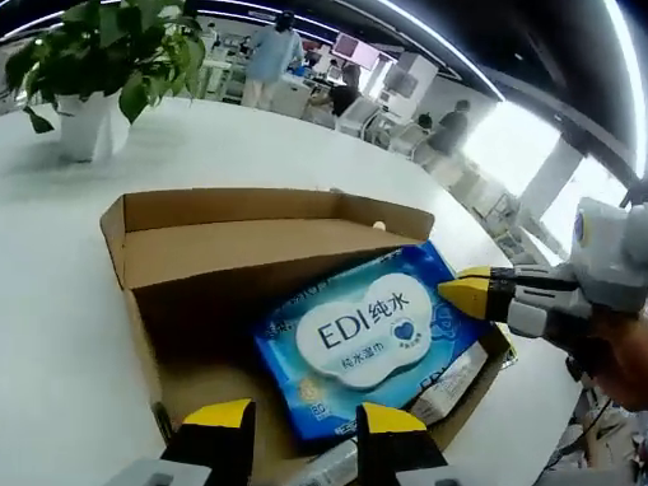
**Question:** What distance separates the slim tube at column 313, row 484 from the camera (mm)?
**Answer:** Roughly 116 mm.

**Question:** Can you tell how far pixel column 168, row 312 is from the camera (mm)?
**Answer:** Close to 146 mm.

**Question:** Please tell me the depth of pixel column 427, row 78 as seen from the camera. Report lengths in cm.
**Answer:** Roughly 440.2 cm.

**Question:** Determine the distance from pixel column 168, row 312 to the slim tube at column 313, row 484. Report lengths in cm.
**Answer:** About 14.5 cm.

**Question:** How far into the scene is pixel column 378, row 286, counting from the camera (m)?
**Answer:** Its depth is about 0.207 m.

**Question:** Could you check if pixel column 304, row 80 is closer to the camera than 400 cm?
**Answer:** Yes

